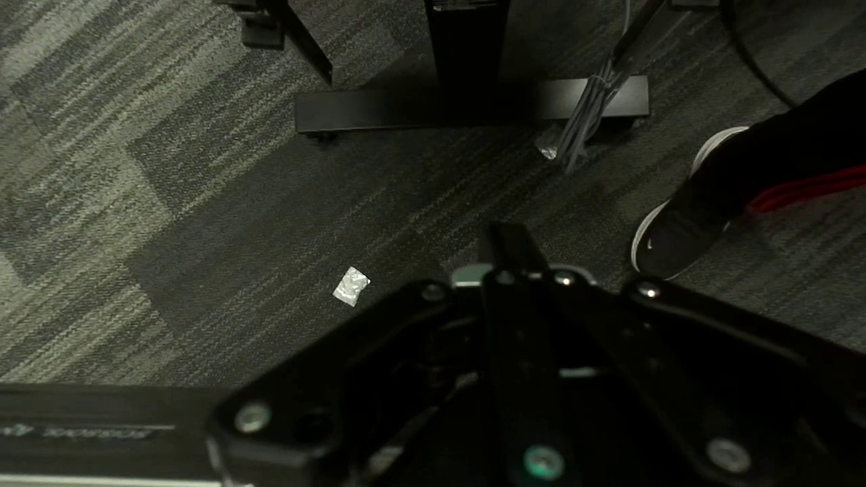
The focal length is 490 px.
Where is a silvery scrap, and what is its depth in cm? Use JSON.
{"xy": [352, 286], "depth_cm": 95.0}
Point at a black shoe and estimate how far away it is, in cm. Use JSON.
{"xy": [684, 236], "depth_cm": 85.4}
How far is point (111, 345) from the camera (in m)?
0.986
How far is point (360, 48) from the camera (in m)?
0.951
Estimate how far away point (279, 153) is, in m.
0.959
